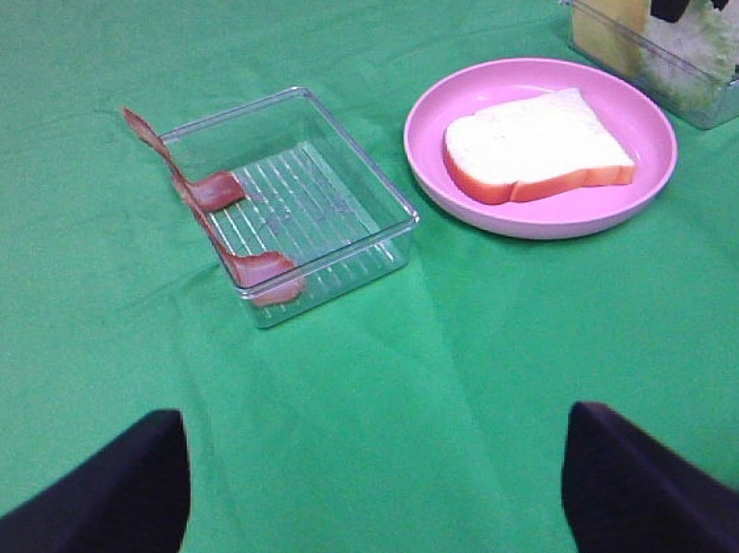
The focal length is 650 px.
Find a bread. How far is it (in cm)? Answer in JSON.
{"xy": [541, 146], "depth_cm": 51.5}
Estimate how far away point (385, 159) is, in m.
0.556
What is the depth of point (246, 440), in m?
0.393
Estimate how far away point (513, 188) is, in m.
0.498
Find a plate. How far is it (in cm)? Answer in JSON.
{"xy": [584, 210], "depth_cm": 49.7}
